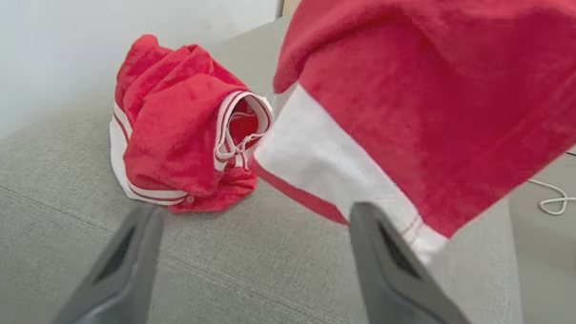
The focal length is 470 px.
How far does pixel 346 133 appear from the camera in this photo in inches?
7.27

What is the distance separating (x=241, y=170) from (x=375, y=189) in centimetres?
24.6

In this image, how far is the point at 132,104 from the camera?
39.6cm

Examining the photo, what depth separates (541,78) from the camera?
158 mm

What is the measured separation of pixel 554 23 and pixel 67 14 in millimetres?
788

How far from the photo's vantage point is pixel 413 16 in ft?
0.550

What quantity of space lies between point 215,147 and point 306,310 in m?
0.147

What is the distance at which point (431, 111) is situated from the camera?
175mm

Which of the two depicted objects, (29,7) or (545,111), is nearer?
(545,111)

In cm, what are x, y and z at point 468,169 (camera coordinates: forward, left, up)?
(17.4, -6.5, -0.3)

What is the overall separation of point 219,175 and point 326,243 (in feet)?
0.343

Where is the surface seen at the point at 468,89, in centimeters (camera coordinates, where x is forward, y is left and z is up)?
(16.8, -6.3, 2.5)

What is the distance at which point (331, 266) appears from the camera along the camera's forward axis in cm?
37.2

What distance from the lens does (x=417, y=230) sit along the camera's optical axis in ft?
0.585

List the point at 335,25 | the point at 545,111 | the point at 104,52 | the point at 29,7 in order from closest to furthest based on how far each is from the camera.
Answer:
the point at 545,111 < the point at 335,25 < the point at 29,7 < the point at 104,52

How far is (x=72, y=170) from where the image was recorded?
423 millimetres

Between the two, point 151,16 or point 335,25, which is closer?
point 335,25

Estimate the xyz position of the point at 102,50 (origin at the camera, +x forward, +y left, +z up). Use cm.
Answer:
(87.1, 35.5, 21.6)

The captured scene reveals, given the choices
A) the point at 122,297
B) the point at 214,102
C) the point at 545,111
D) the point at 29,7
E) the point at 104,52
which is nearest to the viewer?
the point at 122,297

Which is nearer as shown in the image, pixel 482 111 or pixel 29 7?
pixel 482 111

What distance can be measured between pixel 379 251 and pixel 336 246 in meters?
0.301

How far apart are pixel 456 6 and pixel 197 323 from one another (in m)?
0.294

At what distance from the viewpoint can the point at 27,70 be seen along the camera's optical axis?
0.719 metres
